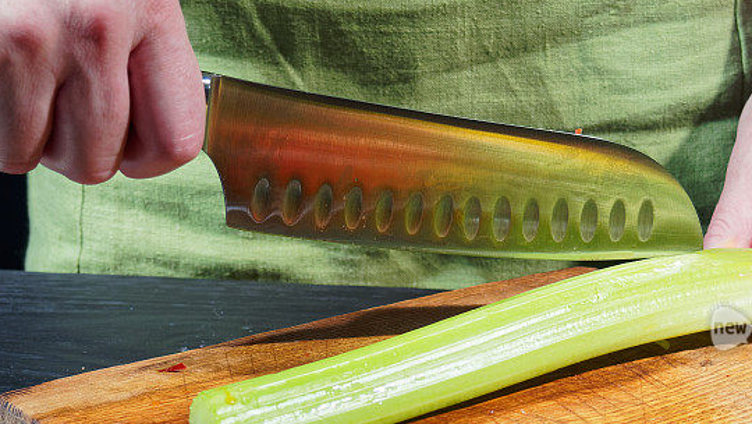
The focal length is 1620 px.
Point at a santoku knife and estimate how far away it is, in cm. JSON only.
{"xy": [433, 179], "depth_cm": 61.9}
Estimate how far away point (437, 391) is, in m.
0.547
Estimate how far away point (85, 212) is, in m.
0.802
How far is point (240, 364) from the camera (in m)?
0.596
